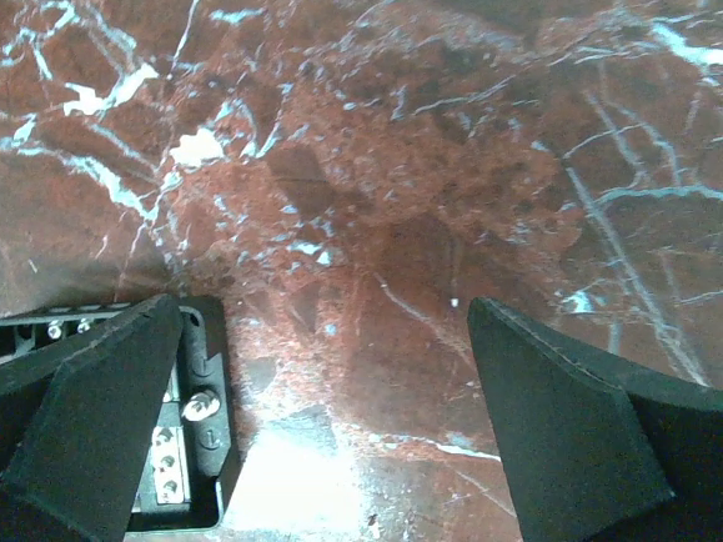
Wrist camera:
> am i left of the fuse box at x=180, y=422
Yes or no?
no
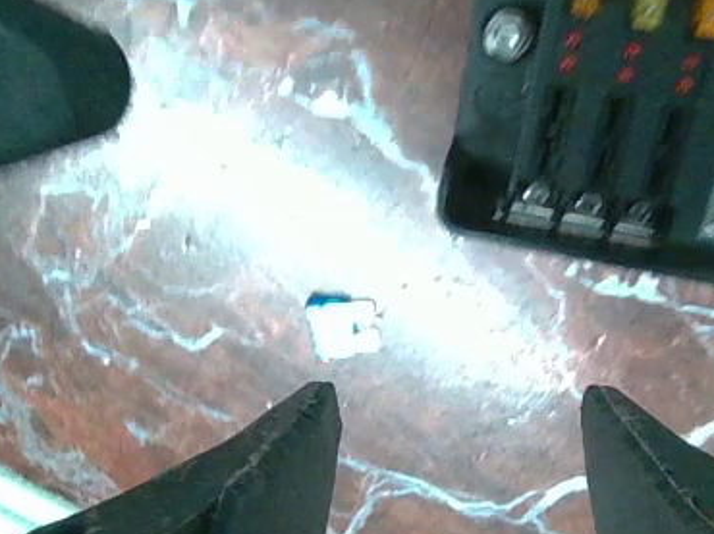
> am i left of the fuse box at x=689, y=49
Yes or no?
yes
